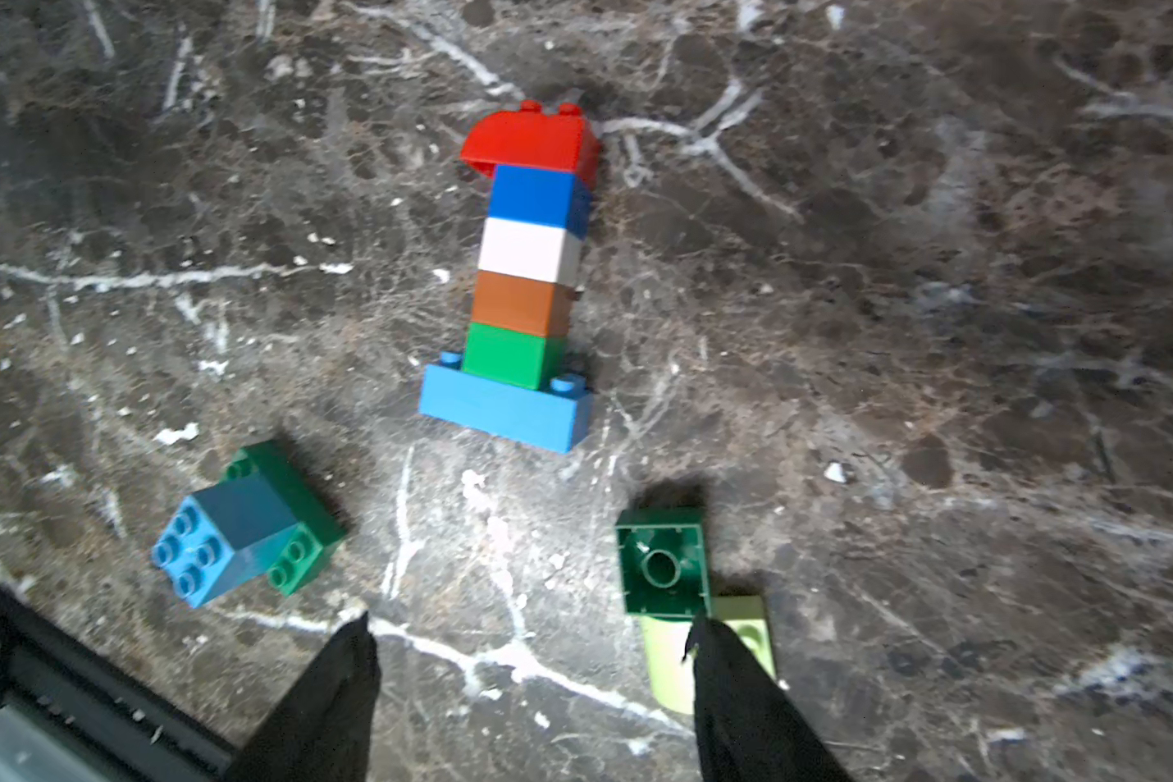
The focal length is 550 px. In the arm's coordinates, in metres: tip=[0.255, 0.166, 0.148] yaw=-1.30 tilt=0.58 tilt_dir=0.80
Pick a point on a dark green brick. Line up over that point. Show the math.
Dark green brick: pixel (662, 561)
Spot straight below the gripper: (636, 470)
Offset right in the picture ≈ 0.012 m
Offset up in the picture ≈ -0.028 m
Picture right, in the arm's axes = (cos(yaw), sin(yaw)) = (cos(-1.30), sin(-1.30)) = (0.267, -0.964)
Picture up, in the arm's axes = (-sin(yaw), cos(yaw)) = (0.964, 0.267)
Move = offset right * picture right + offset up * picture up = 0.012 * (0.267, -0.964) + (-0.028) * (0.964, 0.267) = (-0.024, -0.019) m
Goal = tip + move = (0.255, 0.166) + (-0.024, -0.019) = (0.231, 0.147) m
Distance to move = sqrt((-0.024)^2 + (-0.019)^2) = 0.031 m
Already lined up (within 0.02 m)? 0.031 >= 0.02, so no
